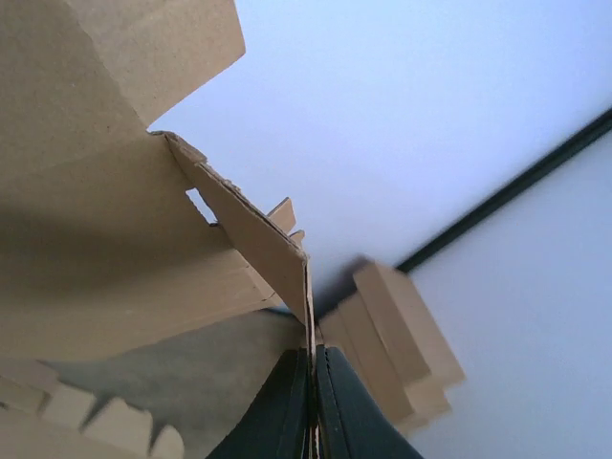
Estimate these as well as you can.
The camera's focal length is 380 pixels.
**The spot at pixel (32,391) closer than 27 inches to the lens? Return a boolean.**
true

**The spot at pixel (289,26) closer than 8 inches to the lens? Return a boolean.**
false

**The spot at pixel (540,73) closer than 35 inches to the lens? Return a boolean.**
true

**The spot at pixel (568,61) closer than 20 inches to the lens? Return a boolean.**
false

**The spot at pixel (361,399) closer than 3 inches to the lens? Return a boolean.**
true

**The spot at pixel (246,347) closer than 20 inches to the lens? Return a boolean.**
false

